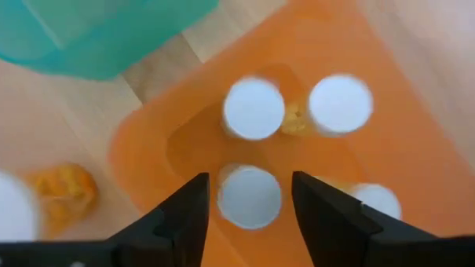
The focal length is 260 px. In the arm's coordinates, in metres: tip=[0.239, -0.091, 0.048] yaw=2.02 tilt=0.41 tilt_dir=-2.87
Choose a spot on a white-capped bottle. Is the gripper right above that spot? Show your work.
White-capped bottle: pixel (250, 197)
Spot straight below the gripper: (253, 185)
Error right in the image ~ -0.002 m
Error up in the image ~ -0.004 m
Image right, in the arm's axes = (cos(yaw), sin(yaw)) = (cos(2.02), sin(2.02)) = (-0.434, 0.901)
Image up, in the arm's axes = (-sin(yaw), cos(yaw)) = (-0.901, -0.434)
Move = error right * image right + error up * image up = -0.002 * (-0.434, 0.901) + (-0.004) * (-0.901, -0.434) = (0.004, 0.000) m
Target = tip + move = (0.239, -0.091) + (0.004, 0.000) = (0.243, -0.091) m
Distance to move = sqrt(0.004**2 + 0.000**2) = 0.004 m
Lined up (within 0.02 m)? 0.004 < 0.02, so yes
